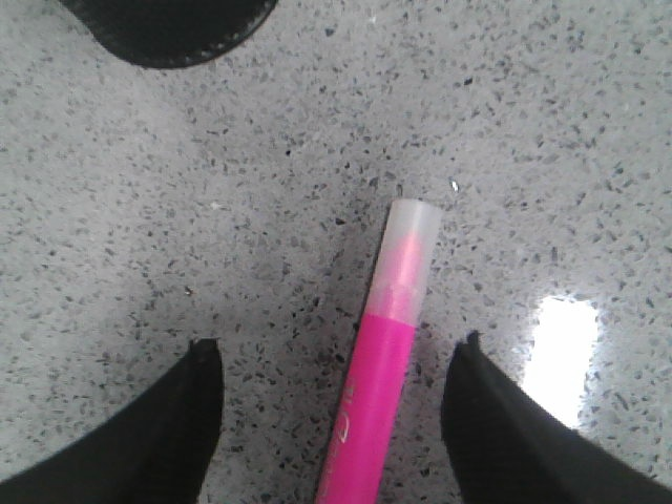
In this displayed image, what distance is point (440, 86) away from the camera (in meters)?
0.170

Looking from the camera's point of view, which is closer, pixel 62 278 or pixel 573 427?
pixel 573 427

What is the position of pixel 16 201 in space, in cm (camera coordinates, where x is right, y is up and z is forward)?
(-11.5, 1.1, 18.8)

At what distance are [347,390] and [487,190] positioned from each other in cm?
7.3

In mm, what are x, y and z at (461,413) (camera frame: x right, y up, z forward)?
(24, -36, 102)

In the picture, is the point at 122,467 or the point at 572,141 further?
the point at 572,141

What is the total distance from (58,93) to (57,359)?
9.7cm

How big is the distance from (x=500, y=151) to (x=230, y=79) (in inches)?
3.76

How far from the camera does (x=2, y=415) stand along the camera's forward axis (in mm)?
171

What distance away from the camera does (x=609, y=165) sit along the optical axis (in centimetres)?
15.5

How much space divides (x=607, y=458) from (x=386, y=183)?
10.6 centimetres

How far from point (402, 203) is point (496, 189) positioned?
3.0 cm

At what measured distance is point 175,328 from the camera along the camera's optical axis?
168 millimetres

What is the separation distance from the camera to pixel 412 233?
15.1 centimetres

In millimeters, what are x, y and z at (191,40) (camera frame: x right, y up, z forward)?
(-49, 64, 176)

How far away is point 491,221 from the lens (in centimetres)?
15.8

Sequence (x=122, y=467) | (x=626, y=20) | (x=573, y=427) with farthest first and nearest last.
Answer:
(x=626, y=20), (x=573, y=427), (x=122, y=467)

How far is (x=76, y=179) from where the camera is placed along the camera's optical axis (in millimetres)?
186

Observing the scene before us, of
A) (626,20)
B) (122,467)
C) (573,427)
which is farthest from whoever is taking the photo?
(626,20)

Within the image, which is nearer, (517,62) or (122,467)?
(122,467)

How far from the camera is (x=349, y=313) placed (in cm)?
15.9

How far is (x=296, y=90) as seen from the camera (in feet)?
0.585

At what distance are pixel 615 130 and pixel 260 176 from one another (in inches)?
4.38
